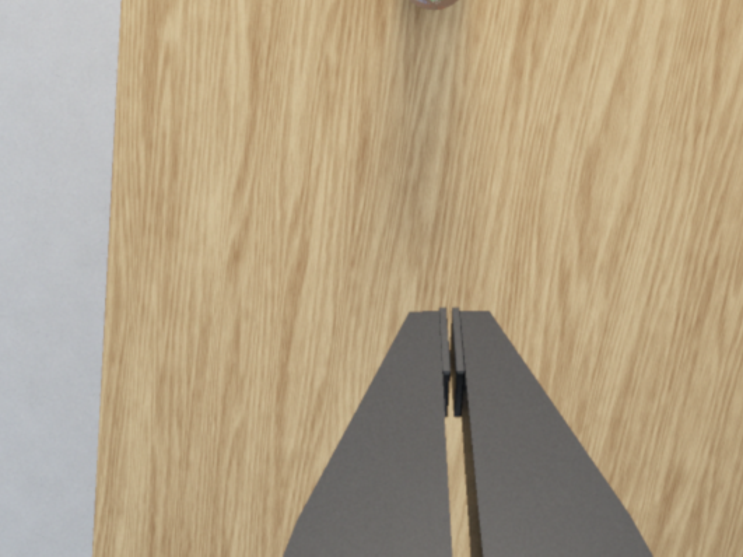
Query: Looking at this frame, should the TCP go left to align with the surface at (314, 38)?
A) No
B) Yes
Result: B
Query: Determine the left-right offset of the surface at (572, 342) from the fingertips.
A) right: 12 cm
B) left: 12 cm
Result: A
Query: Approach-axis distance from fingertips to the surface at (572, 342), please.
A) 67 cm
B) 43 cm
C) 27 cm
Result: C
